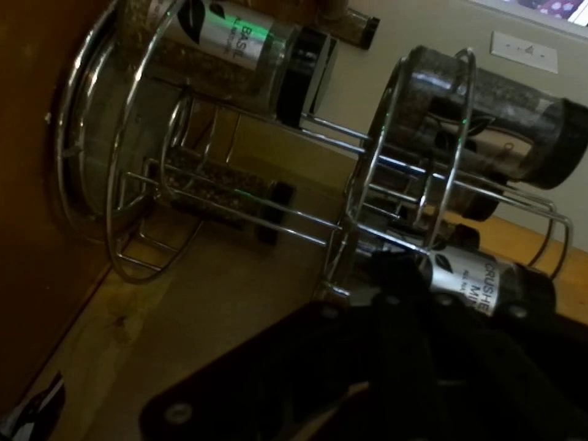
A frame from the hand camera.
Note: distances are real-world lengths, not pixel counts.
Between the point at (538, 48) and the point at (271, 203), the distance is 0.637 m.
Along the camera's viewing axis, the point at (43, 70) is 0.193 m out.
Of the point at (271, 203) and the point at (279, 247), the one nearer the lens is the point at (271, 203).
